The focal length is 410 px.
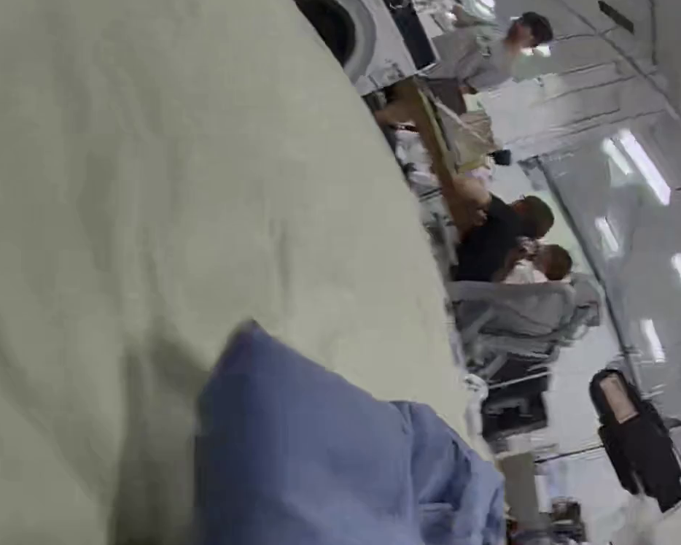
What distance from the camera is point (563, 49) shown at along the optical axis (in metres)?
6.344

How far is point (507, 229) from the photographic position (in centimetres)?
175.1

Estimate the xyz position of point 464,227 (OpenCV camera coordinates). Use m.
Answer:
(0.581, -0.226, 1.923)

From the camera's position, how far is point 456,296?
1.573 m

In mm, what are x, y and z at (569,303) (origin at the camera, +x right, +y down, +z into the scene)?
(871, 75, 1452)

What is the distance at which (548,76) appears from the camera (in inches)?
241.36

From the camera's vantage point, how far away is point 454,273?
1749 millimetres

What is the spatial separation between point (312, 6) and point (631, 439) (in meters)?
1.330

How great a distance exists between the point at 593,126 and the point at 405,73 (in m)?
6.499

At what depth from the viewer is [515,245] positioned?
5.744ft

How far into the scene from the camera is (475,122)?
1.647 meters

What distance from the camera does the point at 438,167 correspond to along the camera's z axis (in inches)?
67.38

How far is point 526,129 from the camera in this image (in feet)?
20.892

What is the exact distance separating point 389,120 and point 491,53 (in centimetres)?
118.9

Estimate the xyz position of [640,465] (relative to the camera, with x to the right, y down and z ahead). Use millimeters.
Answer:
(253, 136, 261)
